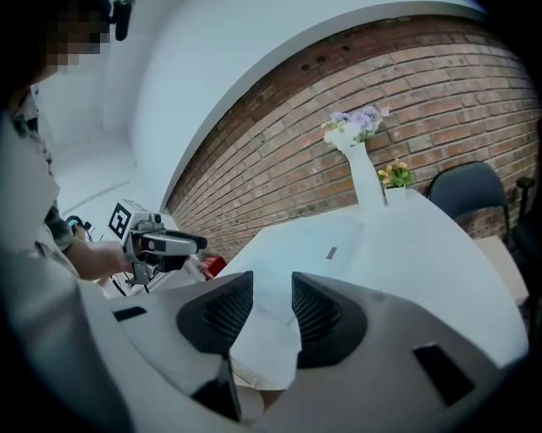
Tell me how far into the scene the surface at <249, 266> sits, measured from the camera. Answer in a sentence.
The surface at <249, 266> has a depth from the camera of 47.7 cm.
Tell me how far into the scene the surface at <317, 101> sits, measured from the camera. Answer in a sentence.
The surface at <317, 101> has a depth from the camera of 40.8 cm.
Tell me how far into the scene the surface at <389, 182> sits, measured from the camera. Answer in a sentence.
The surface at <389, 182> has a depth from the camera of 32.0 cm.
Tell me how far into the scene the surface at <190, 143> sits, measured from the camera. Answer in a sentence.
The surface at <190, 143> has a depth from the camera of 65.7 cm.
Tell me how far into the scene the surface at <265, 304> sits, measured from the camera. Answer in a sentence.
The surface at <265, 304> has a depth from the camera of 27.4 cm.
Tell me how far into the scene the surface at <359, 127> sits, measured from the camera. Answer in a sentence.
The surface at <359, 127> has a depth from the camera of 28.4 cm.
